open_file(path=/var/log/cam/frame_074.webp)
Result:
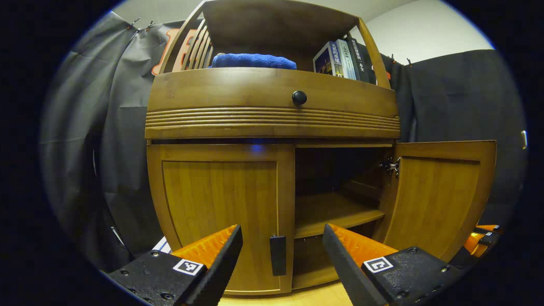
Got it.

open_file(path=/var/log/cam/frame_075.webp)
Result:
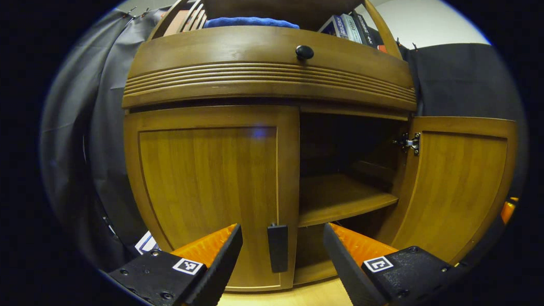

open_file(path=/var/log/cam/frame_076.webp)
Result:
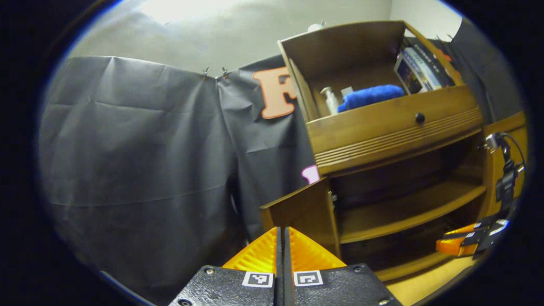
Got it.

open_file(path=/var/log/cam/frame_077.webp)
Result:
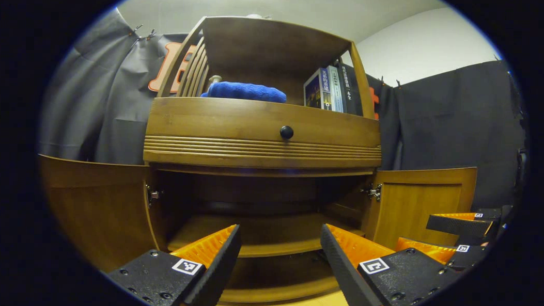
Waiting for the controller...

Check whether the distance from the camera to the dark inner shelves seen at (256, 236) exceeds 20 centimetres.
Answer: yes
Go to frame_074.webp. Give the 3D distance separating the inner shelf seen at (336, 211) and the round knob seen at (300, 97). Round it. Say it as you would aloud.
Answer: thirty-five centimetres
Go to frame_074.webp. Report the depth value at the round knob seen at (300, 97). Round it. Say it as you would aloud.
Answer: twenty-six centimetres
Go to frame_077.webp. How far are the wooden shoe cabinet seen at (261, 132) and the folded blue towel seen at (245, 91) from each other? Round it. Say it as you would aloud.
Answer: thirteen centimetres
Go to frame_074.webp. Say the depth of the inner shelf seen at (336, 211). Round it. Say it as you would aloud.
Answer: forty centimetres
